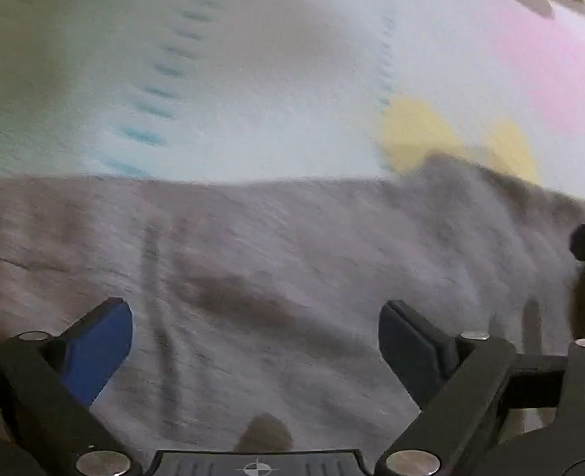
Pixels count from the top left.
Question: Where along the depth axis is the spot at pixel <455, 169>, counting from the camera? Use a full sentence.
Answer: The camera's distance to the spot at pixel <455, 169> comes out to 0.308 m.

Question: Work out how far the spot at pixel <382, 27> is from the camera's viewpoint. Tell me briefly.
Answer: The depth of the spot at pixel <382, 27> is 0.449 m.

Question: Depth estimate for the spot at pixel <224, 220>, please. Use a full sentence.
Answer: The picture puts the spot at pixel <224, 220> at a depth of 0.235 m.

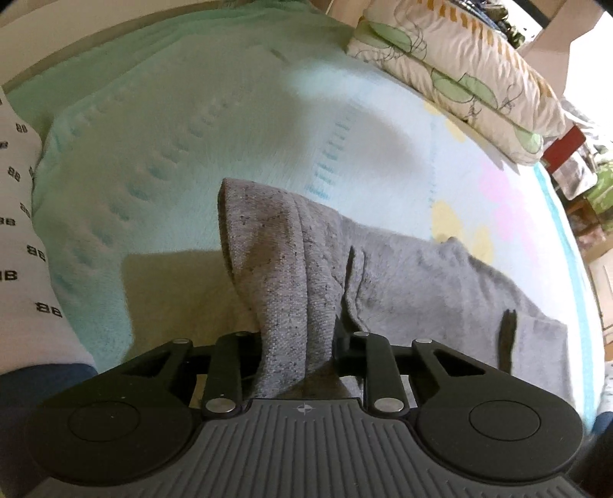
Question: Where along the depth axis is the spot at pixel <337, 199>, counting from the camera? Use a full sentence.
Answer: The camera's distance to the spot at pixel <337, 199> comes out to 0.285 m.

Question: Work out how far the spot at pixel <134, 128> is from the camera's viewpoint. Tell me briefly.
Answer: The depth of the spot at pixel <134, 128> is 0.230 m.

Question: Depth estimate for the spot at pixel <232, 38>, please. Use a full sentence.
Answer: The picture puts the spot at pixel <232, 38> at a depth of 0.400 m.

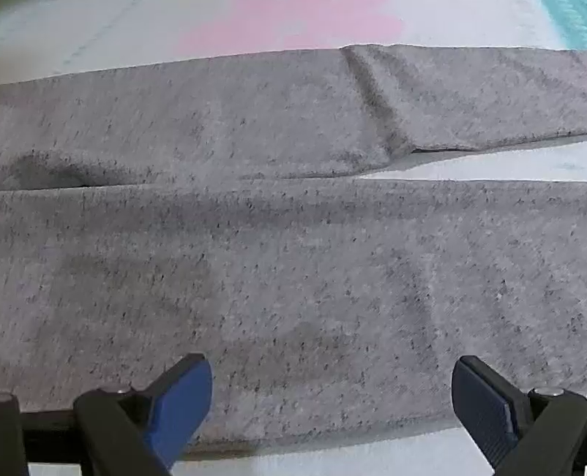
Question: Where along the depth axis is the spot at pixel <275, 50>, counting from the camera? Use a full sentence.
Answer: The camera's distance to the spot at pixel <275, 50> comes out to 0.483 m.

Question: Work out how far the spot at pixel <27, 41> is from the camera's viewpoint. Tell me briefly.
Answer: The depth of the spot at pixel <27, 41> is 0.587 m.

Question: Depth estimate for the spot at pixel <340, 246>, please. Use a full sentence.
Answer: The picture puts the spot at pixel <340, 246> at a depth of 0.315 m.

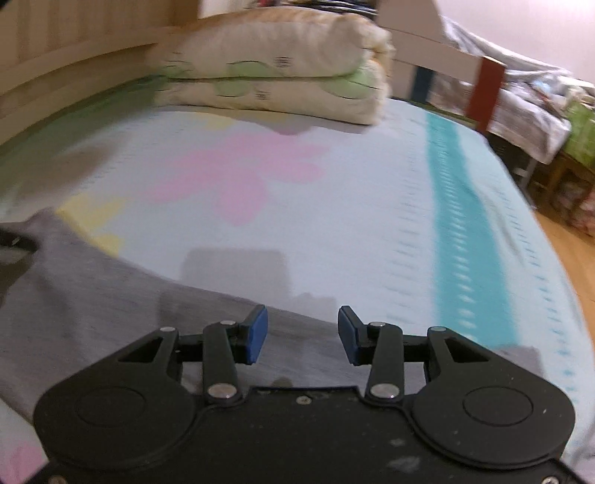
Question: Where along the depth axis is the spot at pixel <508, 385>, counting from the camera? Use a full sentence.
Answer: The camera's distance to the spot at pixel <508, 385> comes out to 0.049 m.

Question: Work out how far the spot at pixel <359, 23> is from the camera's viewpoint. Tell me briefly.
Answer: The depth of the spot at pixel <359, 23> is 0.419 m.

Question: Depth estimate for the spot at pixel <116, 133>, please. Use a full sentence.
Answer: The picture puts the spot at pixel <116, 133> at a depth of 0.509 m.

